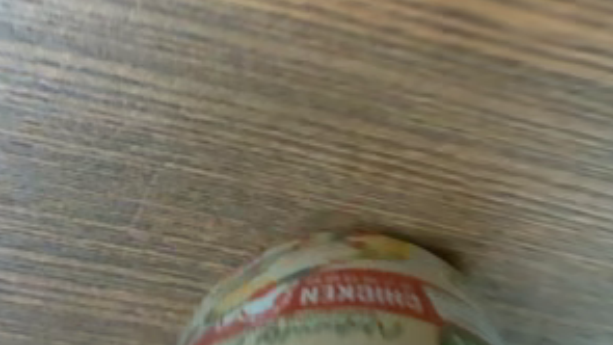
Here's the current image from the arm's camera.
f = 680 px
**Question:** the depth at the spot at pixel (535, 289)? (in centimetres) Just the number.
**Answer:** 13.9

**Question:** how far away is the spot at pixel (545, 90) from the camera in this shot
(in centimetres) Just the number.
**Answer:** 13.0

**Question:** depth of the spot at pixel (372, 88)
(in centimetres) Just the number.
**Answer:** 13.2

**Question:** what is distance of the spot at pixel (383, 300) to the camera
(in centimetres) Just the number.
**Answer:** 10.3

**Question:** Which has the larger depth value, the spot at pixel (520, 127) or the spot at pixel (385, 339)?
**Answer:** spot at pixel (520, 127)

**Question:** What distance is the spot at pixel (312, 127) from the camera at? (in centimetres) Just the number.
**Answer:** 13.5

